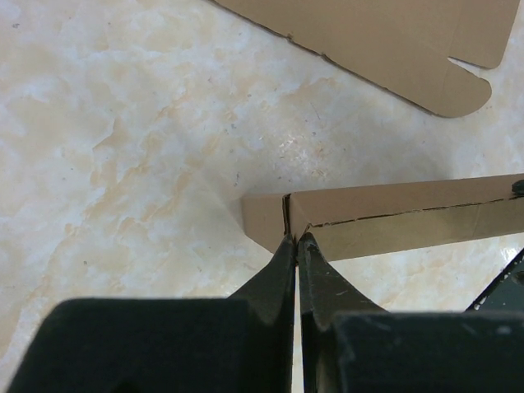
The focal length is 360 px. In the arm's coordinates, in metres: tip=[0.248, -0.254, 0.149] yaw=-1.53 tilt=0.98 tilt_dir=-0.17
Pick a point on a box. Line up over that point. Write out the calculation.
Box: pixel (367, 220)
Spot straight below the gripper: (253, 233)
Error right in the picture ≈ 0.029 m
Error up in the picture ≈ 0.009 m
Picture right, in the arm's axes = (cos(yaw), sin(yaw)) = (cos(-1.53), sin(-1.53)) = (0.041, -0.999)
Picture up, in the arm's axes = (-sin(yaw), cos(yaw)) = (0.999, 0.041)
Move = error right * picture right + error up * picture up = 0.029 * (0.041, -0.999) + 0.009 * (0.999, 0.041) = (0.010, -0.029) m
New position = tip + move = (0.248, -0.254) + (0.010, -0.029) = (0.258, -0.283) m
Distance to move = sqrt(0.010^2 + (-0.029)^2) = 0.031 m
Lined up to begin with (within 0.02 m)? 0.031 >= 0.02, so no
